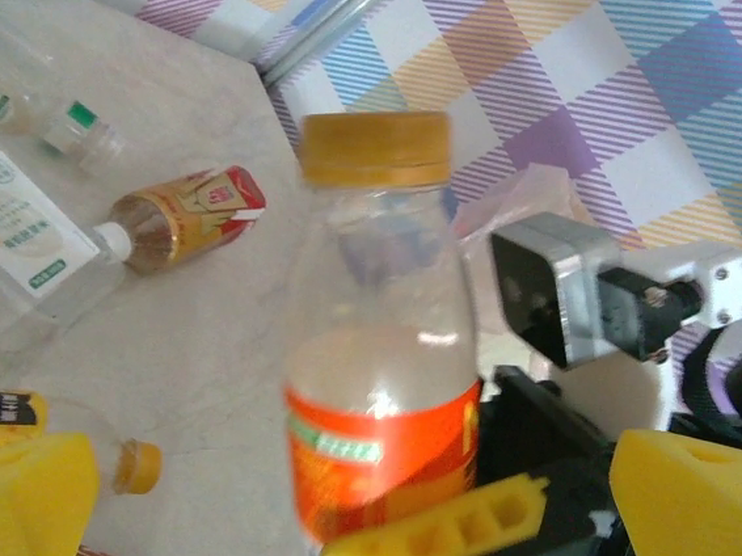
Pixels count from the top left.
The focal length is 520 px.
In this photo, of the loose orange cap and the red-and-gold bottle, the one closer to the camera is the loose orange cap.
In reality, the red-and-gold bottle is 2.5 inches wide.
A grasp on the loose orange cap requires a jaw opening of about 1.0 inches.
